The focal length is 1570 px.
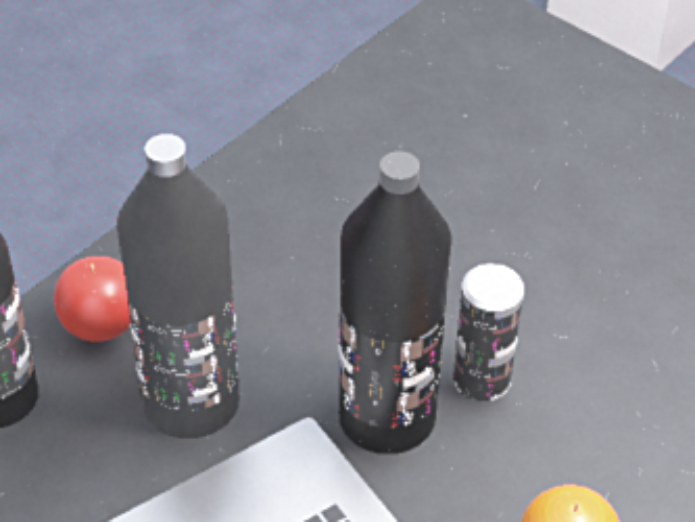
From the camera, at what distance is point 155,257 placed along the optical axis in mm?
1218

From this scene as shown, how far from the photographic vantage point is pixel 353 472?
135.1cm

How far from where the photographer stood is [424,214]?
120.2cm

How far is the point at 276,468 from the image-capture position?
1.35 meters

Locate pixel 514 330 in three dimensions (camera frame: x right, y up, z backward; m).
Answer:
(0.145, -0.061, -1.358)

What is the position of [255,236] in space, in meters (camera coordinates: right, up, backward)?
(-0.091, 0.024, -1.556)

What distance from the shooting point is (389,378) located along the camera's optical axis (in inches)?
51.17

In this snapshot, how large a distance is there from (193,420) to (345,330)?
17.5 centimetres

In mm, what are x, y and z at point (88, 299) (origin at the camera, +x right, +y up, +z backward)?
(-232, -35, -1412)

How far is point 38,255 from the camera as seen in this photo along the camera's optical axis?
2.46m

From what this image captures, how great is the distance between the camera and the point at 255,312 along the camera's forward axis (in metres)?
1.49

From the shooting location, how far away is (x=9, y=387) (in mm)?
1362

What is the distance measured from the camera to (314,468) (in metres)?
1.35
